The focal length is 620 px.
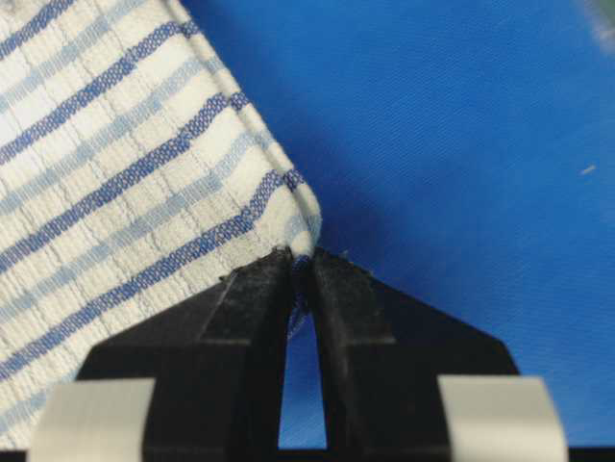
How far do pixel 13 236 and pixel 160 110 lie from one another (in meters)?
0.056

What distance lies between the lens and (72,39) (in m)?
0.181

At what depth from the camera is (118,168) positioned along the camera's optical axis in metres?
0.180

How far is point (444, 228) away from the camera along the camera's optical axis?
183mm

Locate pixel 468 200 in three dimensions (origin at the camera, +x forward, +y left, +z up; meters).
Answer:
(0.184, -0.048, 0.012)

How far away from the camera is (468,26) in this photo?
18.8 centimetres

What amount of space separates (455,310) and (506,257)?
0.021m

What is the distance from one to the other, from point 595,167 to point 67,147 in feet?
0.505

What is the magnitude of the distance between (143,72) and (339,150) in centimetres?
6.1

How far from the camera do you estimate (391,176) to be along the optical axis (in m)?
0.185

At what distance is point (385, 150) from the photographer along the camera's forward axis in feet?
0.608

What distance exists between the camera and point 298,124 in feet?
0.611

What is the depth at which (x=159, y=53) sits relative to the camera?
180 millimetres

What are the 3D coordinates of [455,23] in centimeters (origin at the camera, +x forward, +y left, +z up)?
(18.8, -4.6, 6.5)

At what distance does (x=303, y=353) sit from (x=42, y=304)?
0.253 ft

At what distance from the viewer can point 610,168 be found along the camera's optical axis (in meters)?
0.183

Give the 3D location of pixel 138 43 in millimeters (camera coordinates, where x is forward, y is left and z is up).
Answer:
(180, 47, 56)

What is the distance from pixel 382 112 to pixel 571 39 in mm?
61
